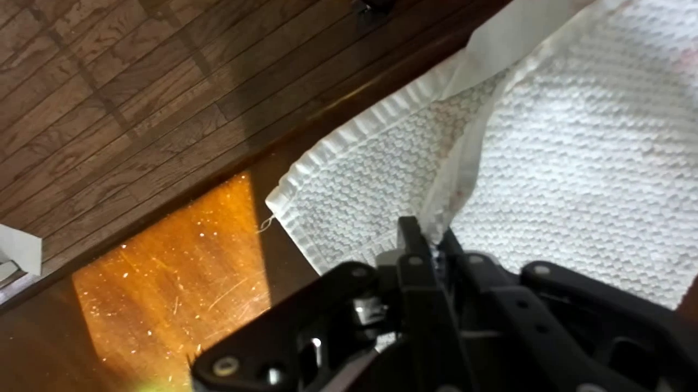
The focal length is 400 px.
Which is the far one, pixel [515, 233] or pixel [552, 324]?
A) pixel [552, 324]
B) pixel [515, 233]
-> B) pixel [515, 233]
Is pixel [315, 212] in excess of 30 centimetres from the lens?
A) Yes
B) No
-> B) No
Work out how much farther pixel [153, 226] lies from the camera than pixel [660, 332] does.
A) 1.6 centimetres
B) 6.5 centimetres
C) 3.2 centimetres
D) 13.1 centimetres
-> D) 13.1 centimetres
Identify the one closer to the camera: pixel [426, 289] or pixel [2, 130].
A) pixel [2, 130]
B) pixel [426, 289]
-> B) pixel [426, 289]
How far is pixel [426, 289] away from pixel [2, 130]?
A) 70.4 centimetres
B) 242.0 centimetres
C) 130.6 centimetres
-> C) 130.6 centimetres
